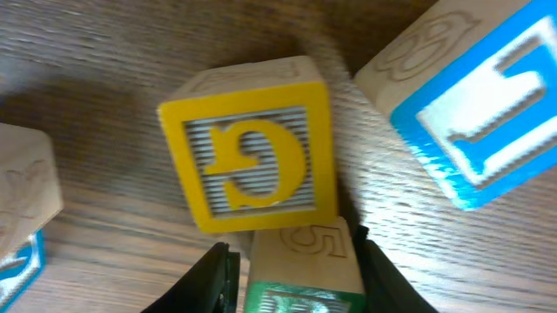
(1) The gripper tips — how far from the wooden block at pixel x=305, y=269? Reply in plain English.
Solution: About 2.4 centimetres.
